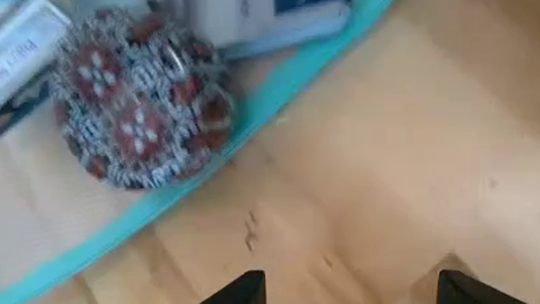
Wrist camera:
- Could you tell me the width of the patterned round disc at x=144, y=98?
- 64 mm
